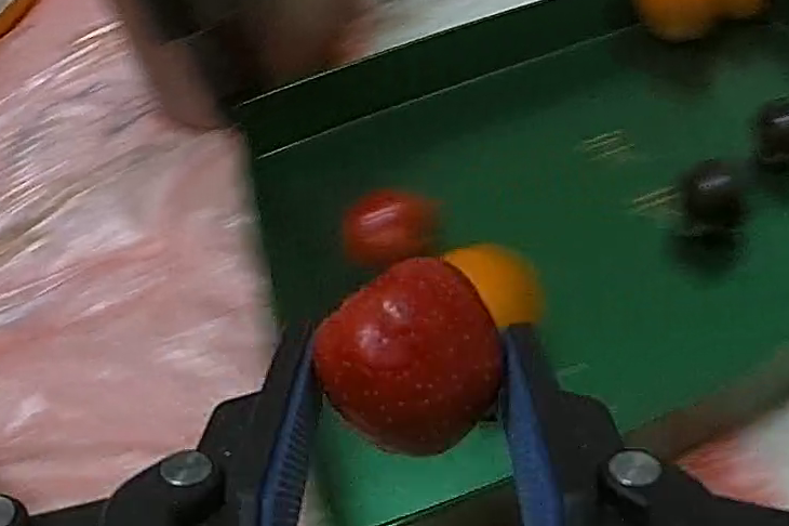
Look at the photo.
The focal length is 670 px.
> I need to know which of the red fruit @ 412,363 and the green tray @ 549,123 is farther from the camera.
The green tray
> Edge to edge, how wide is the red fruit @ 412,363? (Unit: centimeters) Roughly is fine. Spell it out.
Three centimetres
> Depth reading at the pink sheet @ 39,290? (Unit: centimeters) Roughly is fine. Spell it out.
Twenty-eight centimetres
